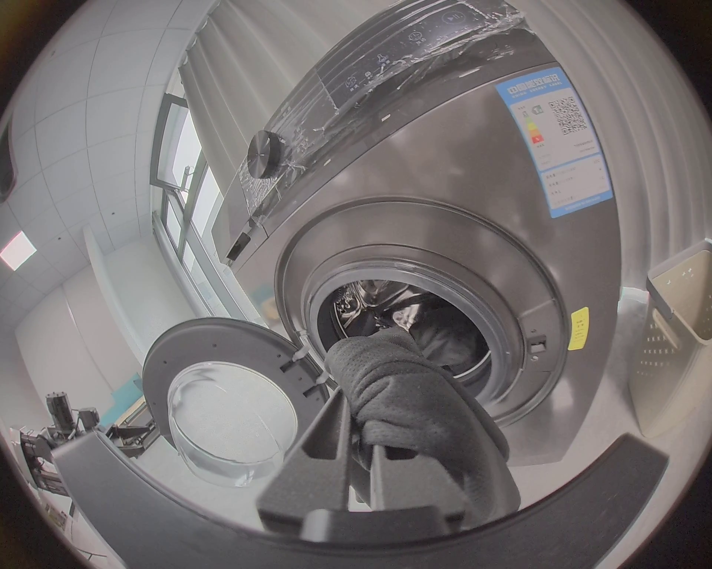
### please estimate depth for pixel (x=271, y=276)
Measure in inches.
12.6

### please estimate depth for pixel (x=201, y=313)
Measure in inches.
114.2

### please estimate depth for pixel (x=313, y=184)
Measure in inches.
7.5

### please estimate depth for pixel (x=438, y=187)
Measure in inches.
5.6

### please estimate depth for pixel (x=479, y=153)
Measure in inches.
4.4

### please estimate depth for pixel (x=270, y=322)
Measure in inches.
16.3

